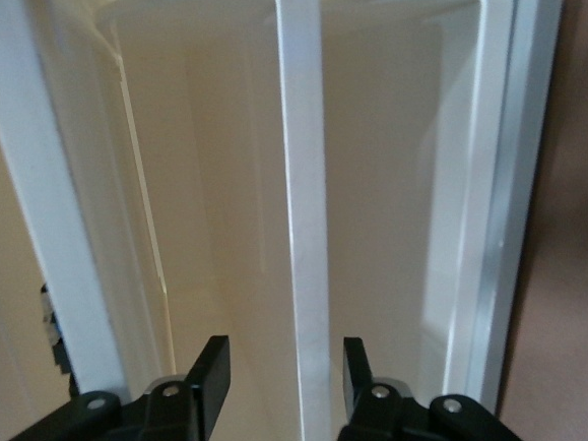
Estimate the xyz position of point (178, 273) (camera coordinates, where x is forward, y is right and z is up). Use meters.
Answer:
(0.463, -0.134, -0.062)

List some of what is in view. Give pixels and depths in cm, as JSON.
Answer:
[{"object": "white drawer lip", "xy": [304, 229], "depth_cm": 12.0}]

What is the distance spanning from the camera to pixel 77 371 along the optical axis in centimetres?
11.3

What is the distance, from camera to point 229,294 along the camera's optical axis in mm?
379

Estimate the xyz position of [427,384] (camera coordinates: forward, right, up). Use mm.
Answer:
(181, 62, -77)

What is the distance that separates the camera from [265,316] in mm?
195

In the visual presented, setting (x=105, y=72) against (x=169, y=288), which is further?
(x=169, y=288)

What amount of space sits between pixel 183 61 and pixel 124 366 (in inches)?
12.94

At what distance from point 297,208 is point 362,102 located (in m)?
0.10

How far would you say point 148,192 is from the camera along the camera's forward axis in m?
0.42

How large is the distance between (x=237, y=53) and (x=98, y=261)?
10.7 cm

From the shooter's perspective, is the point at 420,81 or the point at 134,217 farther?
the point at 134,217

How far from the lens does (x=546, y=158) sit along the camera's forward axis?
0.14 meters

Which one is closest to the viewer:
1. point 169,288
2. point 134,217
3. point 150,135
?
point 134,217

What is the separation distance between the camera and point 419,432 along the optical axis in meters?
0.10

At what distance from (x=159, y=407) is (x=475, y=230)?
12.1 cm

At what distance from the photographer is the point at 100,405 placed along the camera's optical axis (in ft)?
0.36

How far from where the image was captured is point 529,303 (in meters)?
0.15
